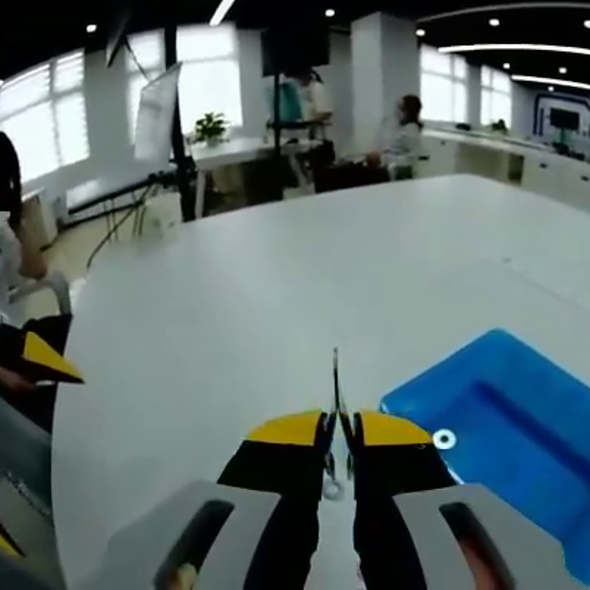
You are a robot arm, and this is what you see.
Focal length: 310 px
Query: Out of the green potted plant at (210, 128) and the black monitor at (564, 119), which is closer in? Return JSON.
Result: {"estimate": "green potted plant"}
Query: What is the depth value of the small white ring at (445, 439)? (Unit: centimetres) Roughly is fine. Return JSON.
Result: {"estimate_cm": 18}
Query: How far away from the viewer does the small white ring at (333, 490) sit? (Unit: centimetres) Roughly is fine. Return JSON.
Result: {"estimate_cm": 16}
